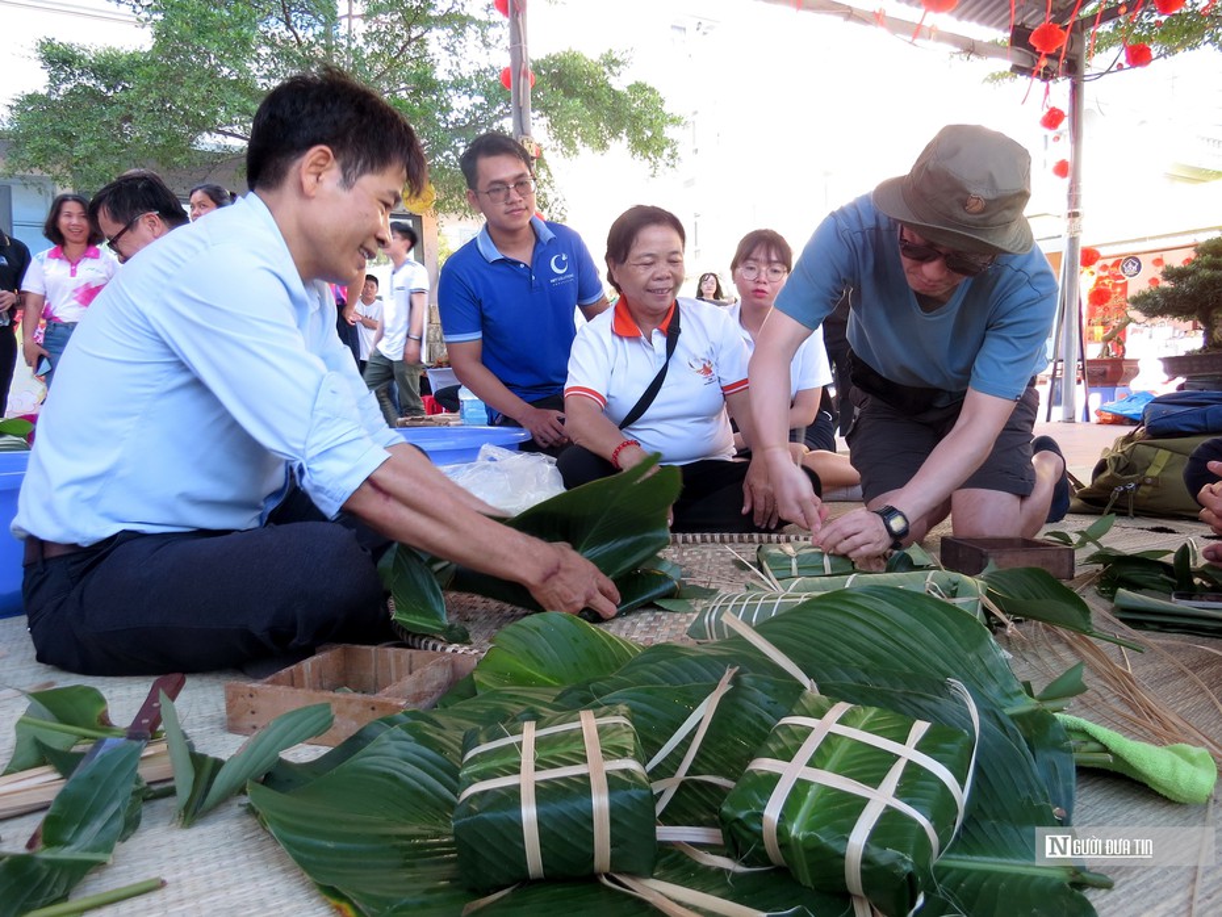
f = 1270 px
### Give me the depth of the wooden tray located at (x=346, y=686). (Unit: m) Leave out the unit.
1.68

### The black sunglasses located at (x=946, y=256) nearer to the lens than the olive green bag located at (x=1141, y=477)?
yes

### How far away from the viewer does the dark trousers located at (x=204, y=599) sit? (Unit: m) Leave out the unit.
1.68

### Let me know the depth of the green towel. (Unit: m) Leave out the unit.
1.30

